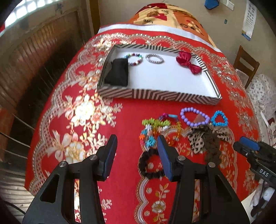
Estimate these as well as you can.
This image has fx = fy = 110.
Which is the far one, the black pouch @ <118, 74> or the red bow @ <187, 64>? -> the red bow
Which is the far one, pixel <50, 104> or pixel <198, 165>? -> pixel <50, 104>
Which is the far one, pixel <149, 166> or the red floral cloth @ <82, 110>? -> the red floral cloth @ <82, 110>
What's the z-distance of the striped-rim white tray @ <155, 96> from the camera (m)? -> 0.232 metres
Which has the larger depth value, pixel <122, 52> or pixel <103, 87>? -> pixel <122, 52>
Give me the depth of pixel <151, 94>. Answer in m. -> 0.230 metres
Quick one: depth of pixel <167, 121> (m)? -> 0.223 metres
